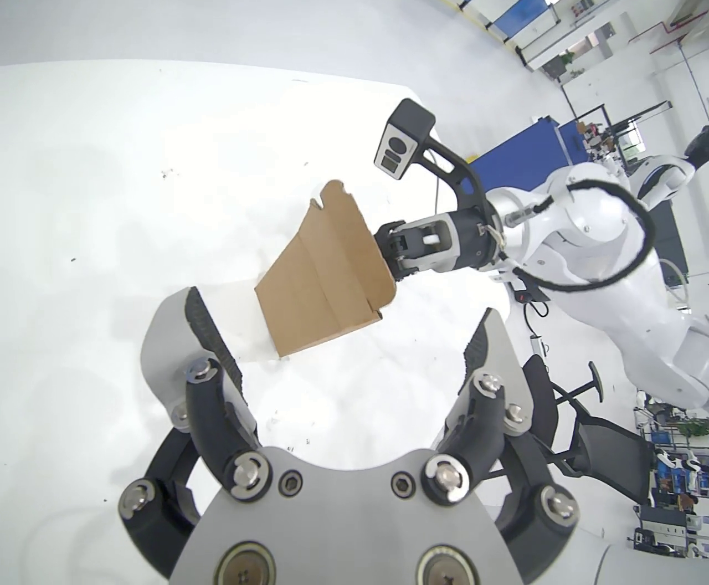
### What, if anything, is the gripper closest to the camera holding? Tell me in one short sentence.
It isn't holding anything.

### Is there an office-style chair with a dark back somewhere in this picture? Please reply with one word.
Yes

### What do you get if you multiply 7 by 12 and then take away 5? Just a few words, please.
Seventy-nine

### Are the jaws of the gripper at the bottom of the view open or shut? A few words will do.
They are open.

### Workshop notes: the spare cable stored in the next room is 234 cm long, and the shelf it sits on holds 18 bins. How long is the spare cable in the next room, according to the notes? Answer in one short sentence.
The spare cable is 234 cm long.

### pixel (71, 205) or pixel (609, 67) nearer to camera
pixel (71, 205)

